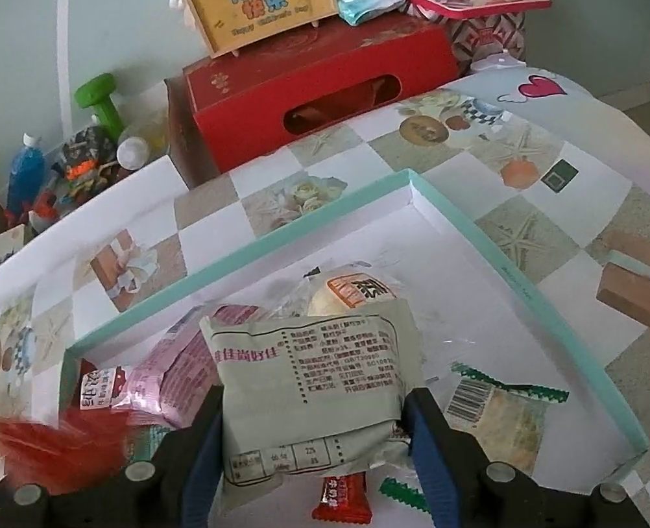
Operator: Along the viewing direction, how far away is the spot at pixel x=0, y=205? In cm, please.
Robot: 58
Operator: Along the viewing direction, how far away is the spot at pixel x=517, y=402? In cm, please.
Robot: 16
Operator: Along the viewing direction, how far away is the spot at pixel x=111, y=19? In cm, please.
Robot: 48
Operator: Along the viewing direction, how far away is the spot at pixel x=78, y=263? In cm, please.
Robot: 35
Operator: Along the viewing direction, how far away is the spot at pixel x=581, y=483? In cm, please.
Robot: 14
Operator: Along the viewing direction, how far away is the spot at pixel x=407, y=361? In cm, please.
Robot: 13
